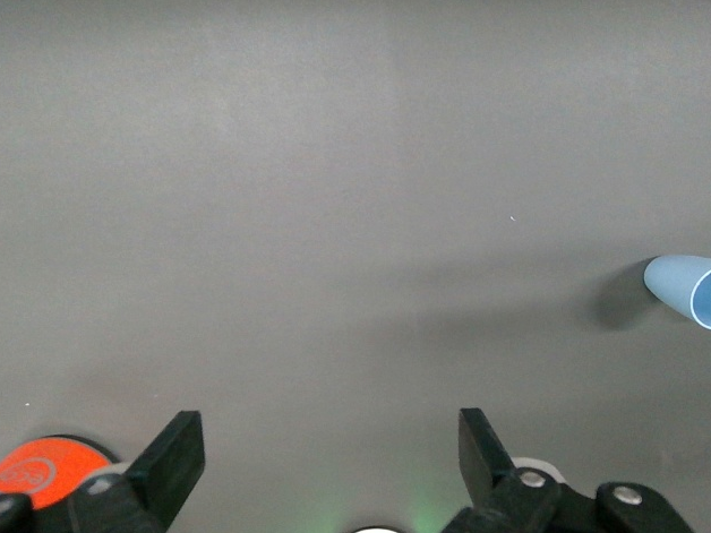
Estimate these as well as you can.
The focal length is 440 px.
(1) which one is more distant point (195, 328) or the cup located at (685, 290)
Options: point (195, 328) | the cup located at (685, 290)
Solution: point (195, 328)
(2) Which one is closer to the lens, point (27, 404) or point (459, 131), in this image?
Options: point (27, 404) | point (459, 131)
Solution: point (459, 131)
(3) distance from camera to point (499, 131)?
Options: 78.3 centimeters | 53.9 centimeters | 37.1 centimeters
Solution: 53.9 centimeters
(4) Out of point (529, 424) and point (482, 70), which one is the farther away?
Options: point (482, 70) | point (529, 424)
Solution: point (529, 424)
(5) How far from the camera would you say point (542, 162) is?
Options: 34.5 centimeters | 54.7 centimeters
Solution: 54.7 centimeters
